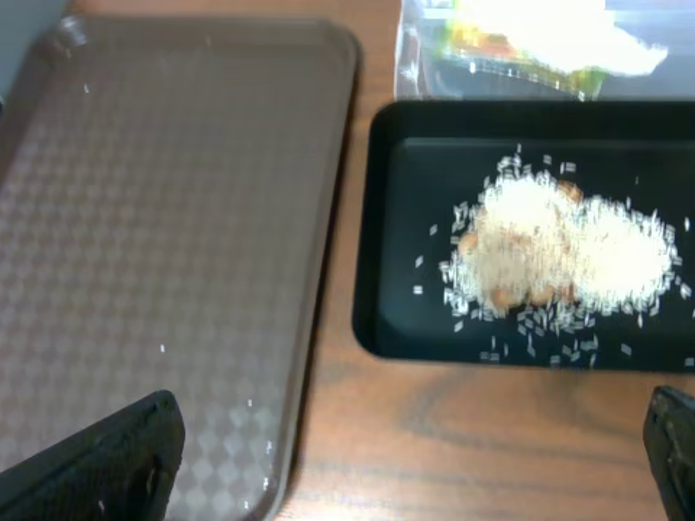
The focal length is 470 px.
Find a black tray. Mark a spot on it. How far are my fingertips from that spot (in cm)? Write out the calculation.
Where the fingertips would meet: at (403, 430), depth ≈ 9.5 cm
Black tray: at (679, 157), depth ≈ 34.7 cm
Ahead = object depth - fingertip depth = 34.7 - 9.5 = 25.2 cm
Right of the fingertips ≈ 20.5 cm
Down from the fingertips ≈ -11.0 cm
Straight-line distance = sqrt(ahead^2 + right^2 + down^2) = sqrt(25.2^2 + 20.5^2 + (-11.0)^2) = 34.3 cm
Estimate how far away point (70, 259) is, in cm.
36.1
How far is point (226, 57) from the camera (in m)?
0.41
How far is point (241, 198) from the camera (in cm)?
36.6
